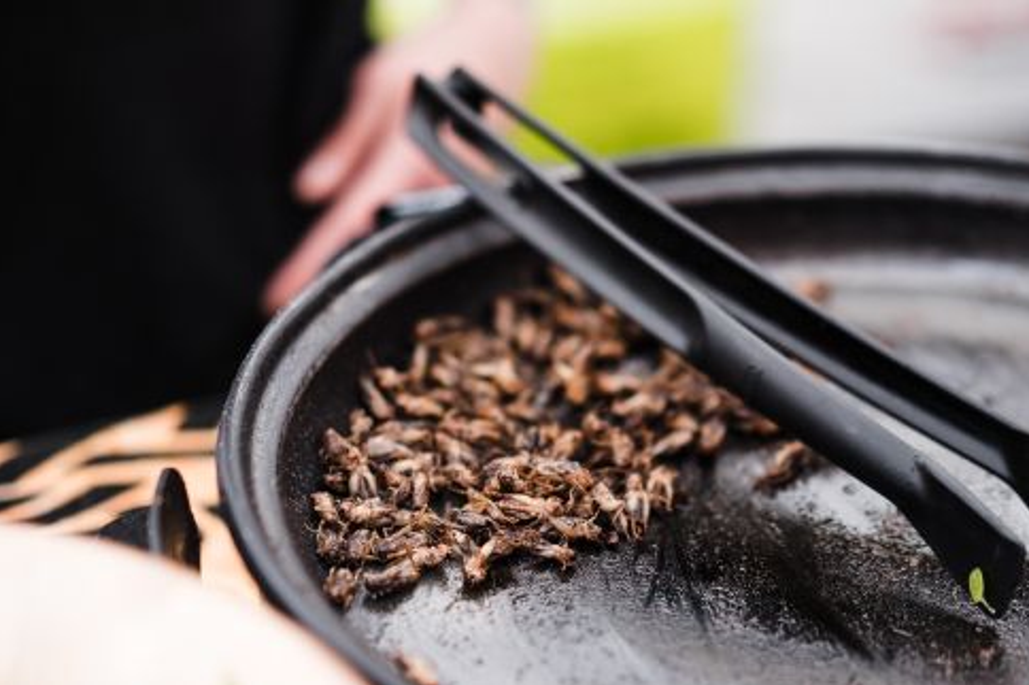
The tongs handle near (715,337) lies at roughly 57.9 centimetres from the camera.
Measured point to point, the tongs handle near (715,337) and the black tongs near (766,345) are 1.5 centimetres apart.
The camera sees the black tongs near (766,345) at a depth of 57.7 centimetres.
